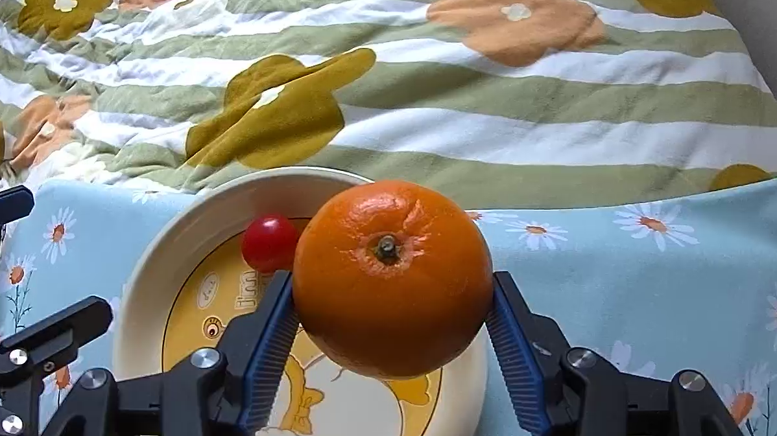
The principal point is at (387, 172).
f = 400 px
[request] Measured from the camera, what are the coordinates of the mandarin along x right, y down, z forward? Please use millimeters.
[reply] (1, 20, 90)
